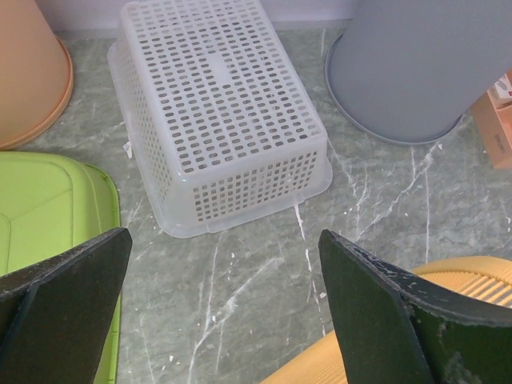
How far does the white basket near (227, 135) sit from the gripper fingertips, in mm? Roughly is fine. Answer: 272mm
